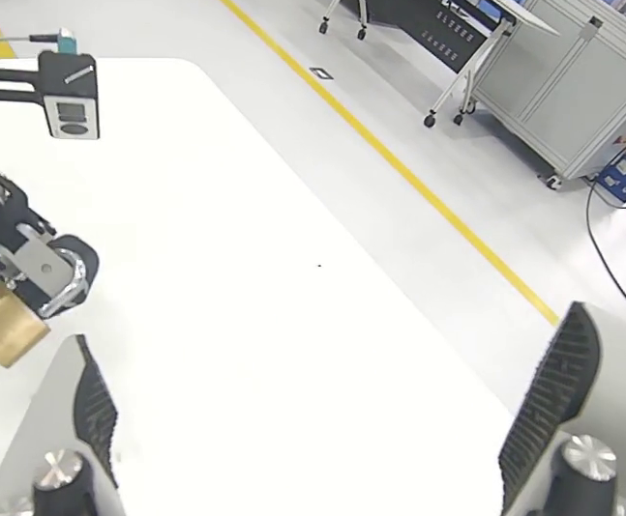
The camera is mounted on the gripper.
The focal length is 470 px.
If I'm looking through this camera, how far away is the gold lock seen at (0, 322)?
~26cm
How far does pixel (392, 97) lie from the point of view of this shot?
~294cm
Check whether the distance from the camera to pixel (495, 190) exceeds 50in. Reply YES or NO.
YES
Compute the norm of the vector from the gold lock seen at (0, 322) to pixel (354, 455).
~29cm
